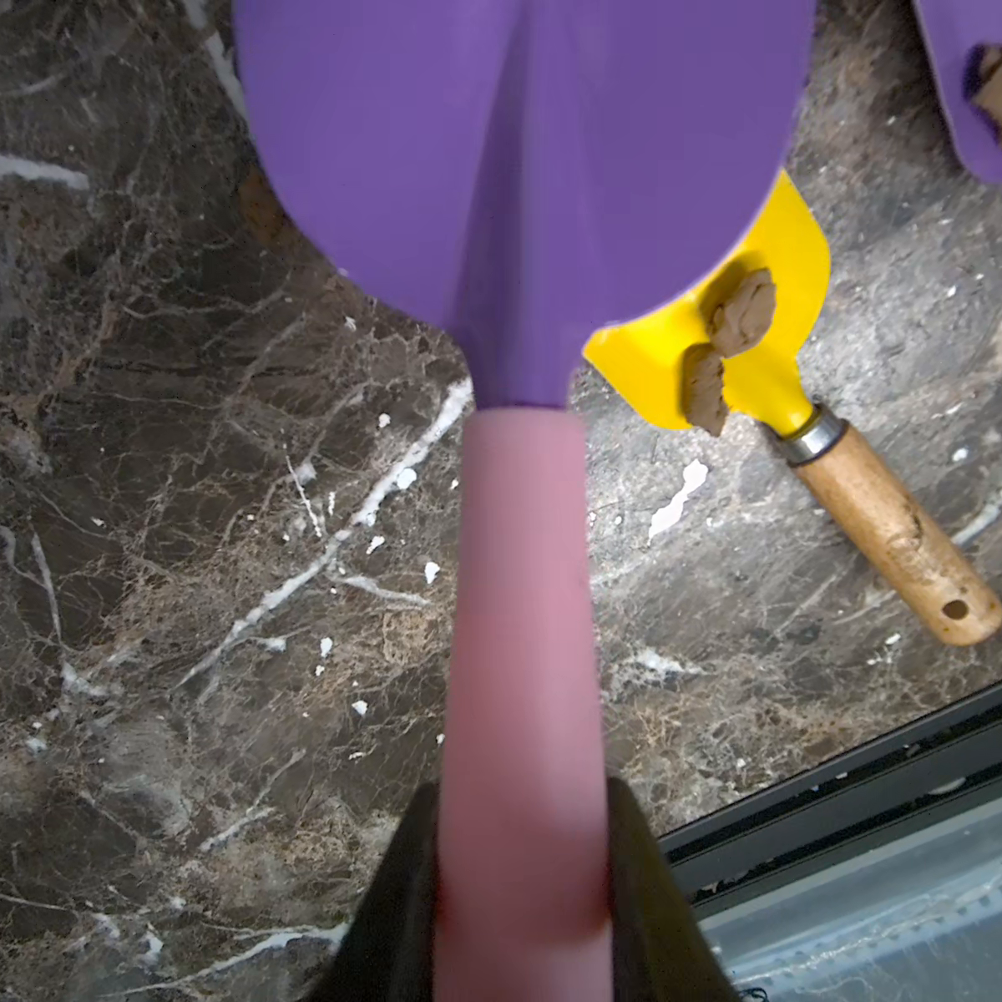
How far are the wooden handle at (849, 478) and the purple round trowel at (520, 158) from each other? Reply in plain English. Answer: Approximately 5.8in.
The wooden handle at (849, 478) — real length? Reply in plain English. Answer: close to 3.0in
Pick the farther one: the wooden handle at (849, 478) or the purple round trowel at (520, 158). Reply in plain English. Answer: That's the wooden handle.
